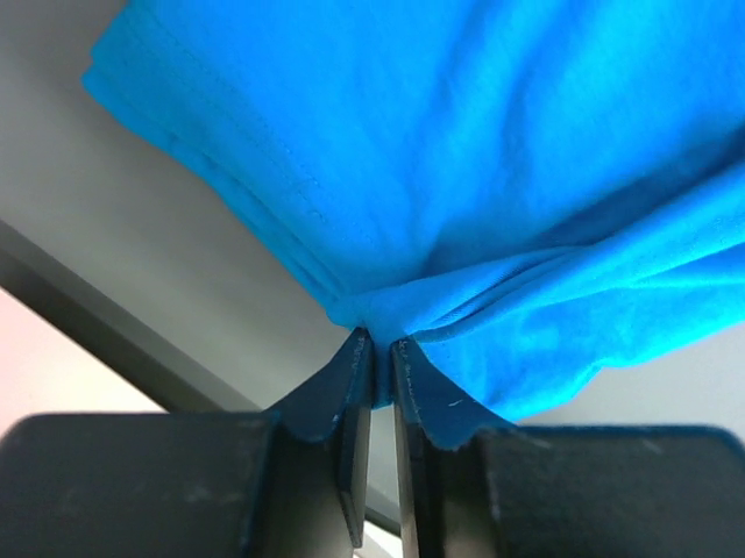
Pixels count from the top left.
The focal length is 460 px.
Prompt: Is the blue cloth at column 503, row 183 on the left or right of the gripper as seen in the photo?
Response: right

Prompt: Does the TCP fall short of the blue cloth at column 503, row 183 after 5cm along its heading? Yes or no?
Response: no

